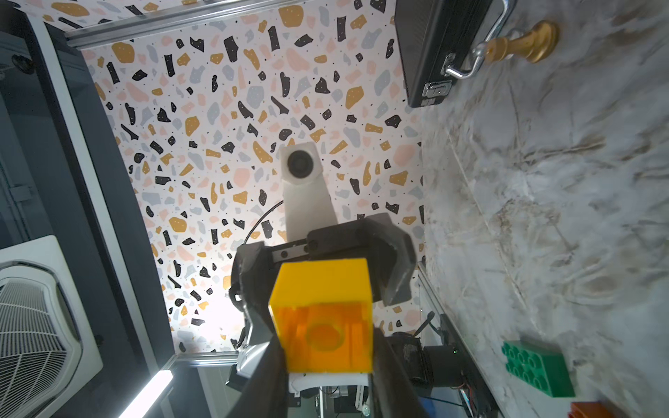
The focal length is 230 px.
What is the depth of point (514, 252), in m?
0.27
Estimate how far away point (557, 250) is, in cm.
21.1
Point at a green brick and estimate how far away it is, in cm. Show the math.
Location: (535, 364)
Edge pixels: (533, 386), (544, 349)
Span in pixels = sqrt((544 - 533)^2 + (386 - 349)^2) = 39 px
True span ≈ 3.5 cm
Distance from the camera = focal length * true span / span in pixels = 230 * 3.5 / 39 = 20.6 cm
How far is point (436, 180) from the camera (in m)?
0.51
